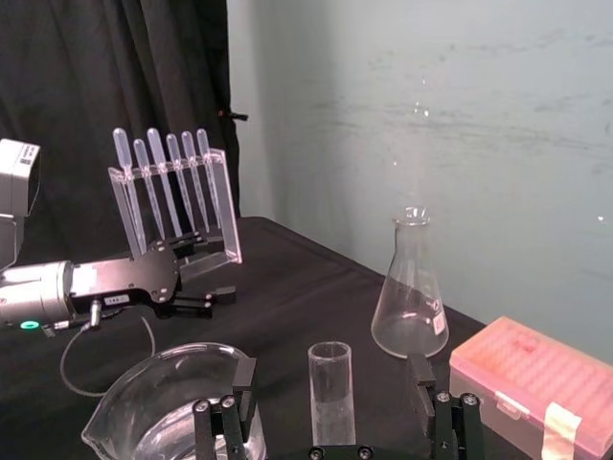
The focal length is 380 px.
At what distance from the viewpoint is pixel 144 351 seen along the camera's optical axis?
450 millimetres

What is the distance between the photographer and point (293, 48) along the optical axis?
1024 mm

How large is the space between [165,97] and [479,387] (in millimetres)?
834

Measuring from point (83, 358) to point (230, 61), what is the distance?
1176 mm

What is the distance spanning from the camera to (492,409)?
30.5cm

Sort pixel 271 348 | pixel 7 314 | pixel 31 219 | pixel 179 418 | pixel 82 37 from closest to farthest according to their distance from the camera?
pixel 179 418
pixel 7 314
pixel 271 348
pixel 82 37
pixel 31 219

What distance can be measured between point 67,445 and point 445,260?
2.316ft

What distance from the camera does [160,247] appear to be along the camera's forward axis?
0.397m

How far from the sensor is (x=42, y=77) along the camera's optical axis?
3.138 ft

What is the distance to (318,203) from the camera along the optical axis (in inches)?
45.29

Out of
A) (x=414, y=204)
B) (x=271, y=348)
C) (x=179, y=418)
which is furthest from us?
(x=414, y=204)

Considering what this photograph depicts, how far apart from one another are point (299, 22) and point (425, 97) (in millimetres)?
450

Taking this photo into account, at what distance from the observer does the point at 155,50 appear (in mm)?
808

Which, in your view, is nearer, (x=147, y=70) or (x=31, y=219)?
(x=147, y=70)

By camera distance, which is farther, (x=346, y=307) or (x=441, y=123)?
(x=441, y=123)

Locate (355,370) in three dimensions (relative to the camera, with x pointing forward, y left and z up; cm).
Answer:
(39.4, -4.8, -14.1)

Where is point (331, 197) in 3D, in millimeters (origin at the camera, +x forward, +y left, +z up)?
(1083, -62, 109)

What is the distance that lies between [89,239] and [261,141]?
63.4cm

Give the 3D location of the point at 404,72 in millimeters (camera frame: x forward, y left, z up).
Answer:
(751, -189, 328)

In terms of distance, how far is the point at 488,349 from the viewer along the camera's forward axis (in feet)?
1.072

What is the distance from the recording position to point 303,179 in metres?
1.182

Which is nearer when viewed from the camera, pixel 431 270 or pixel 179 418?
pixel 179 418

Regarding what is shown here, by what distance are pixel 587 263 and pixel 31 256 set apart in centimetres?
133.4
